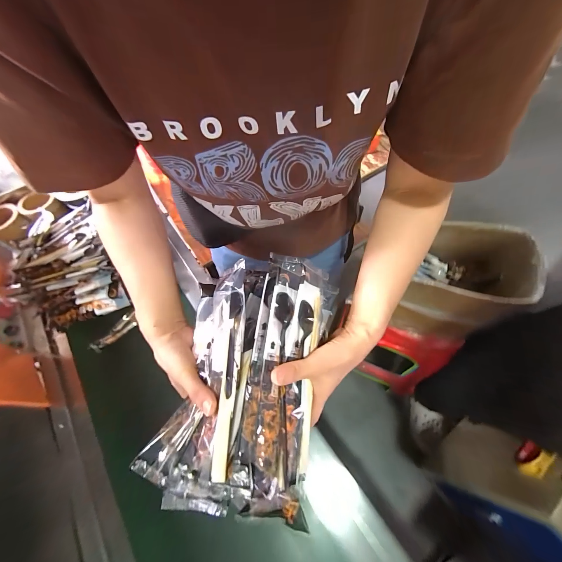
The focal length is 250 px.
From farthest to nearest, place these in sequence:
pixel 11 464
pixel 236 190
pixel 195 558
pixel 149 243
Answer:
pixel 195 558 → pixel 11 464 → pixel 149 243 → pixel 236 190

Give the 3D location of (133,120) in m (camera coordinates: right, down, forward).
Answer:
(-0.117, -0.126, 0.195)

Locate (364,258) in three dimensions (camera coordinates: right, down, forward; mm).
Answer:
(109, -30, 322)

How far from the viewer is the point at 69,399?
56.5cm

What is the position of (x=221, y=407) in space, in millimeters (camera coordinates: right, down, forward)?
(-62, 131, 257)

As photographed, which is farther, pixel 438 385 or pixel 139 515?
pixel 438 385

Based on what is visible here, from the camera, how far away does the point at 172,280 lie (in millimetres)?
354

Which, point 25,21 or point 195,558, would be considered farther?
point 195,558

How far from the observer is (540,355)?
1.812ft

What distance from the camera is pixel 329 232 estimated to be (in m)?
0.48

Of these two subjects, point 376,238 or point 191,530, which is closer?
point 376,238

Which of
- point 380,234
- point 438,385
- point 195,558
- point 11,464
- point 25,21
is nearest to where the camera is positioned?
point 25,21

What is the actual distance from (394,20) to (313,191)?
134mm

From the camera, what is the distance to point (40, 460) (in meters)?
0.47

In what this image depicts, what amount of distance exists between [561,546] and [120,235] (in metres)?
1.06

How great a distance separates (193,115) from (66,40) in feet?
0.28

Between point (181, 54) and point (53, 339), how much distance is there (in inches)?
29.99

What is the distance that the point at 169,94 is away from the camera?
0.18m

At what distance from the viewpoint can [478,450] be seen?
71.7 centimetres

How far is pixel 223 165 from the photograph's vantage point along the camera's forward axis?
223mm

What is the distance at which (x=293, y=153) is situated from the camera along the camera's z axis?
20.7 centimetres

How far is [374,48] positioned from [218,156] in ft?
0.44

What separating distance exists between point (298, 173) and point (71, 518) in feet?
2.34
